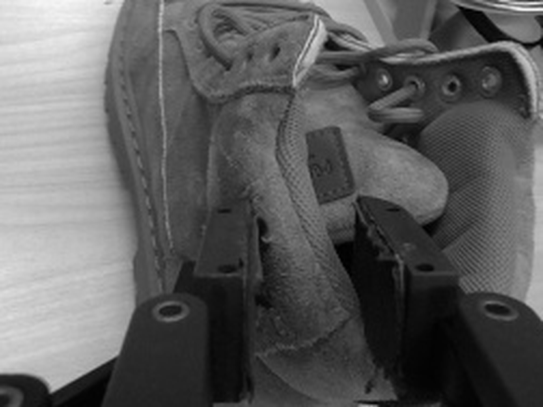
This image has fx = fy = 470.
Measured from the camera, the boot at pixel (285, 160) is 117 mm away.
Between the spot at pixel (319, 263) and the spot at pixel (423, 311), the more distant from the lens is the spot at pixel (319, 263).
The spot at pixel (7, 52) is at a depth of 250 mm.
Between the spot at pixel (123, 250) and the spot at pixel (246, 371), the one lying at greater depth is the spot at pixel (123, 250).
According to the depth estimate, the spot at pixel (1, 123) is 233 mm from the camera.
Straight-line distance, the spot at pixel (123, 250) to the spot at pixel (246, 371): 164 mm.
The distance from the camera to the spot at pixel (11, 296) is 204 mm.
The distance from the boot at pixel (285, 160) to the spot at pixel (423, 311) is 54 mm.
